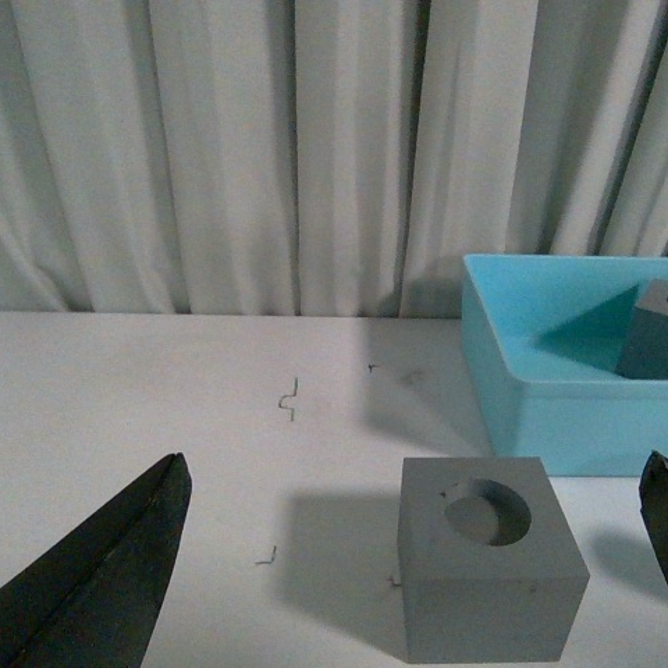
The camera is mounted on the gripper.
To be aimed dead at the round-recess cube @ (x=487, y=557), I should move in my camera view down.
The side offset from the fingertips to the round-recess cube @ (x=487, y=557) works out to 0.062 metres right.
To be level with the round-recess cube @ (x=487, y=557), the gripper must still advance 0.118 metres.
